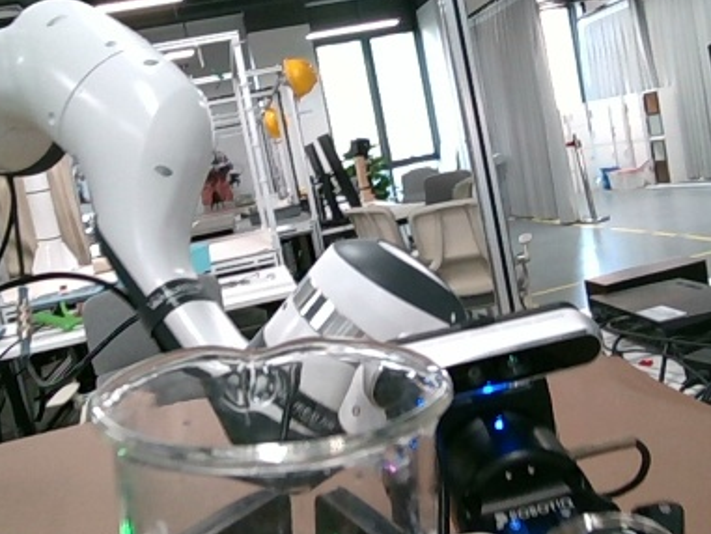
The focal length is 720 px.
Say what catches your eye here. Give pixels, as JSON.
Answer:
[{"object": "beaker", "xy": [264, 422]}]

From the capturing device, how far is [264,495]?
0.10 metres

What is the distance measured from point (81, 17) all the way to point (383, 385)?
44.6 centimetres

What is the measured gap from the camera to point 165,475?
0.319 feet

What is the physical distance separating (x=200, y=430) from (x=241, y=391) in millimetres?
10

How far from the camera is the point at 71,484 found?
3.500 feet

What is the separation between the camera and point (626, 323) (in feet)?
3.93

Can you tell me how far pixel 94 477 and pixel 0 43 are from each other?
29.92 inches

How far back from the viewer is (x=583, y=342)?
12.21 inches

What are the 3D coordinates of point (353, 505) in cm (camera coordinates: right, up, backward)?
(0.0, -3.2, -10.0)

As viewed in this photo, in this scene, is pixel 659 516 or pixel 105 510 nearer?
pixel 659 516

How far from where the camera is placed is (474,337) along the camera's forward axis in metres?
0.32

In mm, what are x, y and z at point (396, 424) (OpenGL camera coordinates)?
(6, -22, -103)

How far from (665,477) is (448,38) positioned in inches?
36.28

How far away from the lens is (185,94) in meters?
0.47

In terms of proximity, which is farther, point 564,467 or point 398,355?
point 564,467

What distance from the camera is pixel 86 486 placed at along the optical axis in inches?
41.22

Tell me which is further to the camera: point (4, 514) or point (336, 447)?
point (4, 514)
